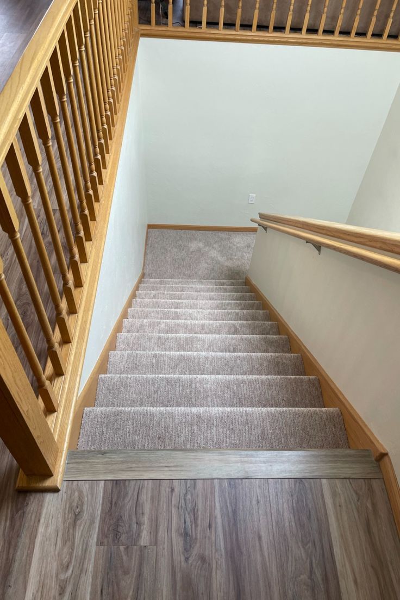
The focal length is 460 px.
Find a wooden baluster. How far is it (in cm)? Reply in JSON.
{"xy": [36, 235], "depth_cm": 122.2}
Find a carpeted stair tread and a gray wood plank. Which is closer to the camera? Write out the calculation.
Carpeted stair tread: pixel (210, 427), depth: about 160.5 cm
Gray wood plank: pixel (218, 463), depth: about 140.8 cm
Depths: 140.8 < 160.5
Closer to the camera: gray wood plank
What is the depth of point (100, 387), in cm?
182.7
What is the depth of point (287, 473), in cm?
141.1
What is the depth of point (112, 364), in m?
2.081
